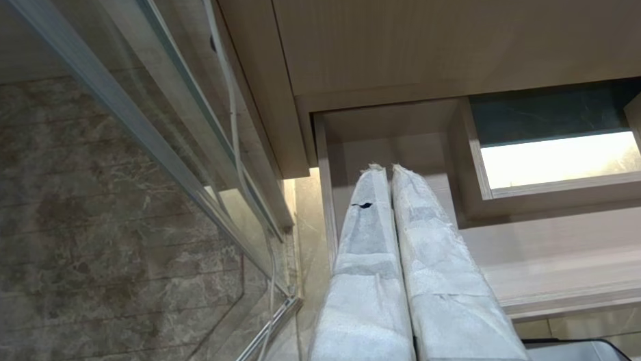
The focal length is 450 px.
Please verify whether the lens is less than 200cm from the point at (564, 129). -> Yes
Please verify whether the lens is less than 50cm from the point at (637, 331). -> No
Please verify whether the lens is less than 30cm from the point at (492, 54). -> No
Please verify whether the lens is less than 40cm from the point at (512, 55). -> No
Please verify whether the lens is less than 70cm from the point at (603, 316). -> No
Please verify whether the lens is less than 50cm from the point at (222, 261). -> No
